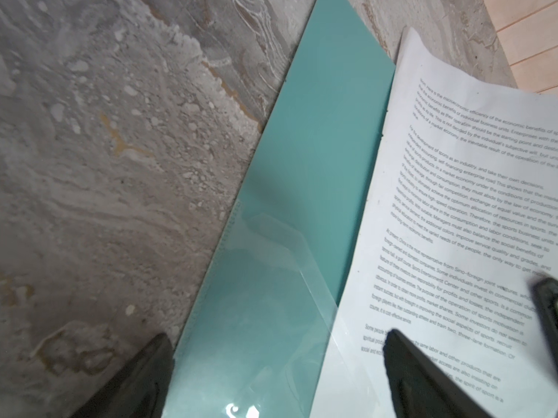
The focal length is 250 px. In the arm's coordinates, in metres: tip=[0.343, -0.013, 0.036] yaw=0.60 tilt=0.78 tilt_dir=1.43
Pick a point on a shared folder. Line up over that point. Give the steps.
Shared folder: at (306, 148)
Spot straight below the gripper: (244, 324)
Error right in the image ≈ 0.036 m
Error up in the image ≈ 0.083 m
Image right, in the arm's axes = (cos(yaw), sin(yaw)) = (cos(0.60), sin(0.60)) = (0.825, 0.565)
Image up, in the arm's axes = (-sin(yaw), cos(yaw)) = (-0.565, 0.825)
Move = error right · image right + error up · image up = 0.036 · (0.825, 0.565) + 0.083 · (-0.565, 0.825) = (-0.017, 0.089) m
New position = tip + move = (0.343, -0.013) + (-0.017, 0.089) = (0.326, 0.076) m
Distance to move = √((-0.017)² + 0.089²) = 0.091 m
Lined up already (within 0.02 m)? 0.091 ≥ 0.02, so no
